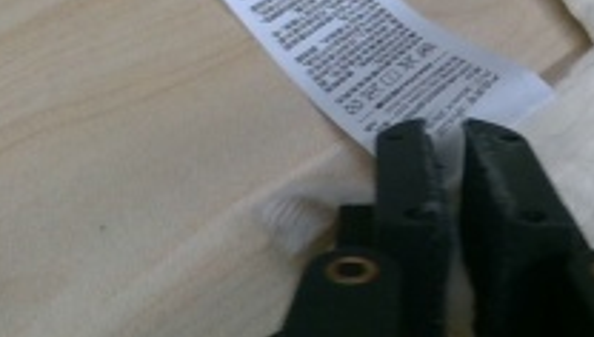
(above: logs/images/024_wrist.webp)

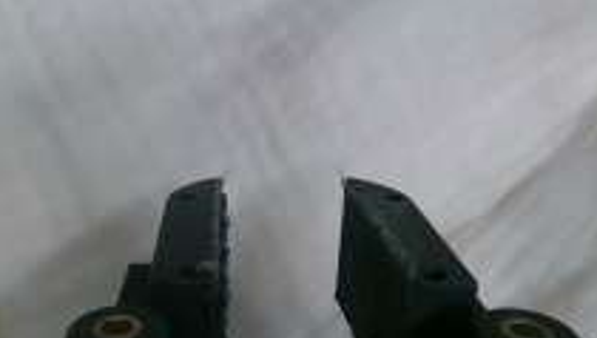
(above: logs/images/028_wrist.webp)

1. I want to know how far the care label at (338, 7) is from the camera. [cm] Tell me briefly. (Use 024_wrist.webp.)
About 13.2 cm from the camera.
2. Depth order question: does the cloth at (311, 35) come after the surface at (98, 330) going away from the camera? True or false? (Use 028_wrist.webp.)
true
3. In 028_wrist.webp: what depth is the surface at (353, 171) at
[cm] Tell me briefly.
Looks like 15.2 cm.
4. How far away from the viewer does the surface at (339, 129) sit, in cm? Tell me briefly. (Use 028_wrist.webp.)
Depth: 15.6 cm.
